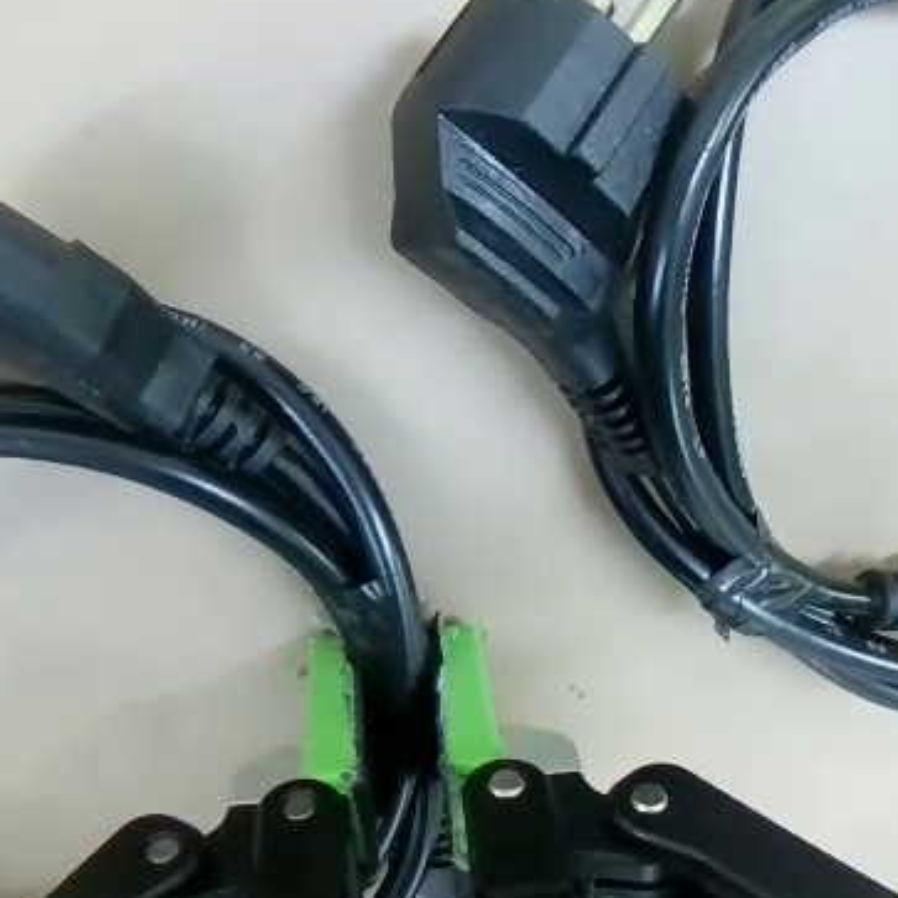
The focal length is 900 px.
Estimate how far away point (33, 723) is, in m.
0.157
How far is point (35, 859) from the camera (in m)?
0.168
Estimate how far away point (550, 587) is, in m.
0.158
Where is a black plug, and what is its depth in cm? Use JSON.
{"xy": [533, 117], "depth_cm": 9.7}
